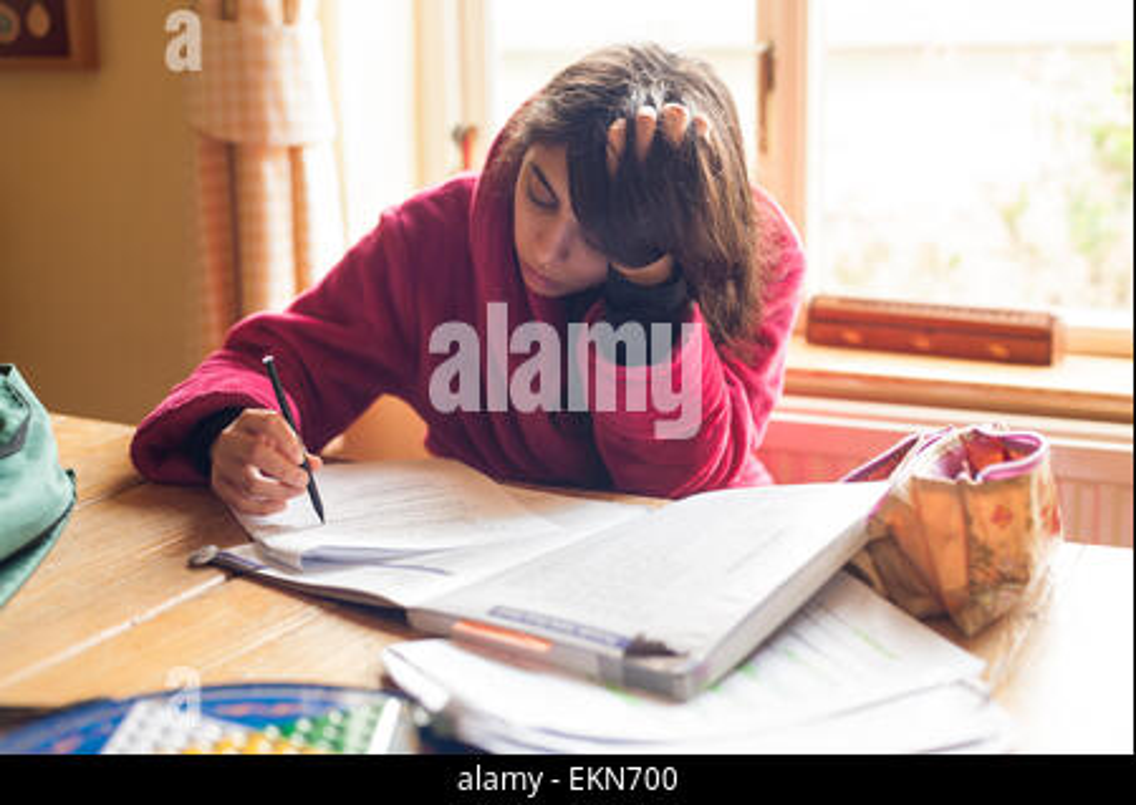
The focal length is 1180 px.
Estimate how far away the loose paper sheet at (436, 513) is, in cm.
94.3
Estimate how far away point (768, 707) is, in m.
0.646
